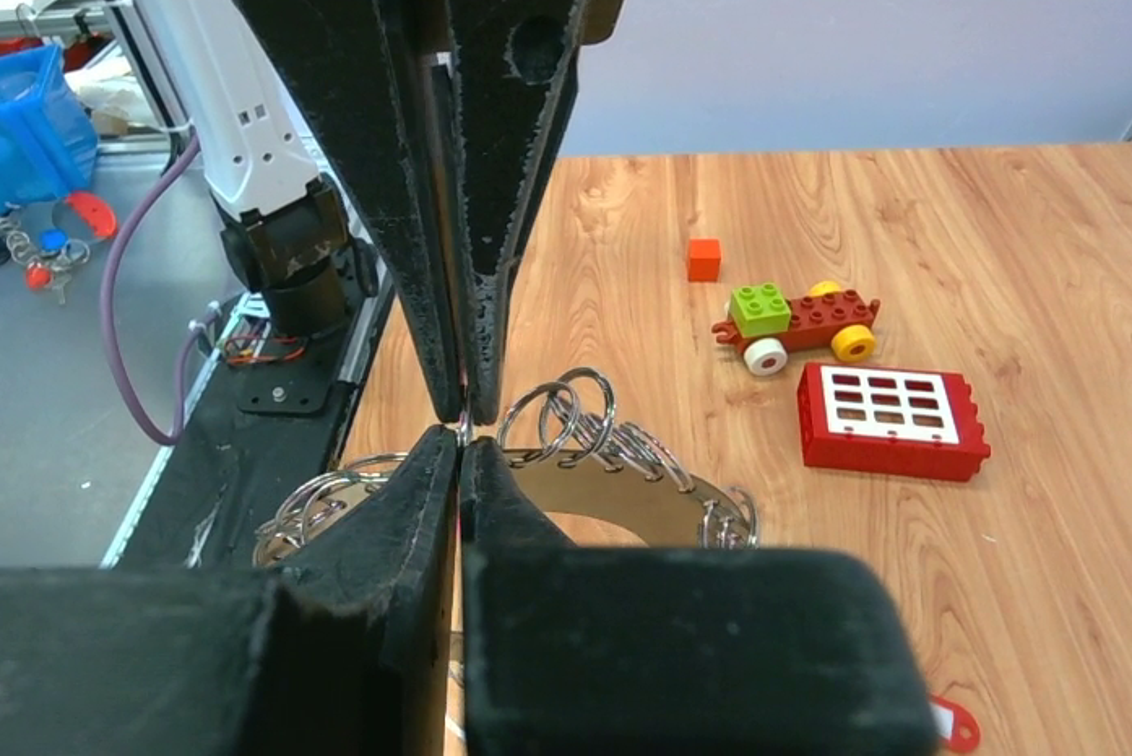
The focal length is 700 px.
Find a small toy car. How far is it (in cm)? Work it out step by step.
Location: (772, 325)
Edges: (716, 337), (877, 312)
Size in pixels = √((877 − 716)² + (337 − 312)²) = 163 px
Physical size ≈ 11.4 cm
Depth = focal length × physical size ÷ size in pixels = 700 × 11.4 ÷ 163 = 49.0 cm
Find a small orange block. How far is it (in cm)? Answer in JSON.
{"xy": [705, 247], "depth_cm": 57.3}
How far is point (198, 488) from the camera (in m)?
0.489
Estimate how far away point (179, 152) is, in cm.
81.9
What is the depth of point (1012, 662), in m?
0.358
